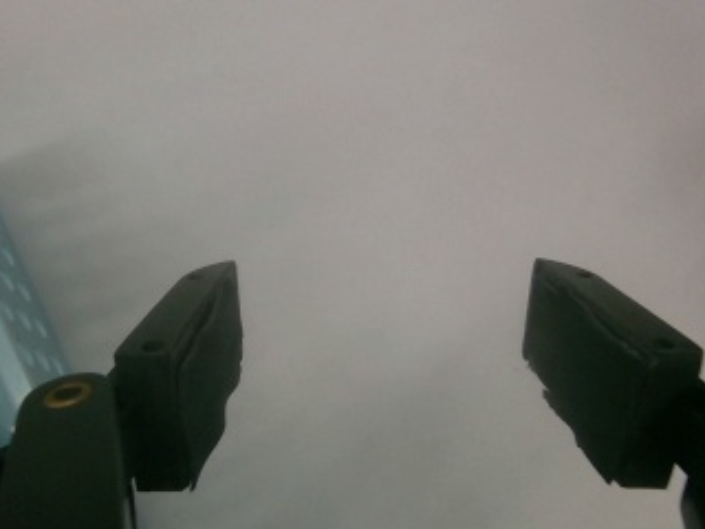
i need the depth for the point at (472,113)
Around 0.271 meters.

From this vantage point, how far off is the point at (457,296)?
Around 0.237 meters.

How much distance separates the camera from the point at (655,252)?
Around 0.278 meters.

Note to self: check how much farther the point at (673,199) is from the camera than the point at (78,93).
Around 0.078 meters.

